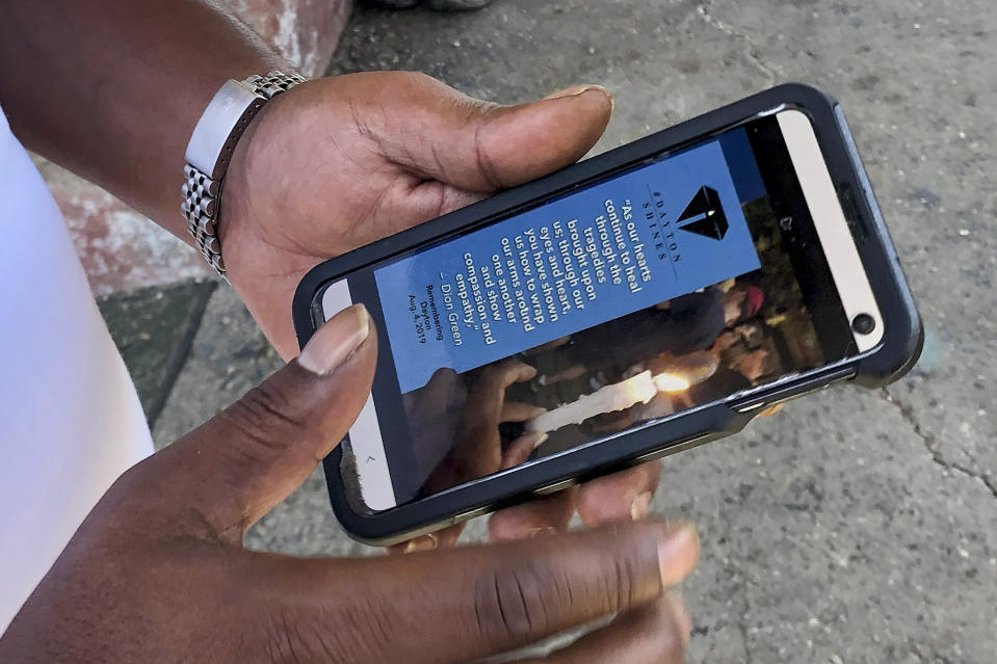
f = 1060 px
What depth would a depth sensor at the camera report for the black phone case?
Answer: 239 millimeters
What depth would a depth sensor at the camera report for the silver wristwatch?
Answer: 296 millimeters
What depth would a depth sensor at the camera report for the smartphone?
Answer: 248 millimeters
What depth would a depth sensor at the camera report for point (394,211)?
Answer: 294 millimeters
What depth would a depth sensor at the camera report for point (838,515)?
Answer: 379 millimeters
What depth would a depth sensor at the camera report for point (241,470)?
Answer: 184 millimeters
Can you tell how far point (559,298) is from the camera?
Answer: 253 millimeters
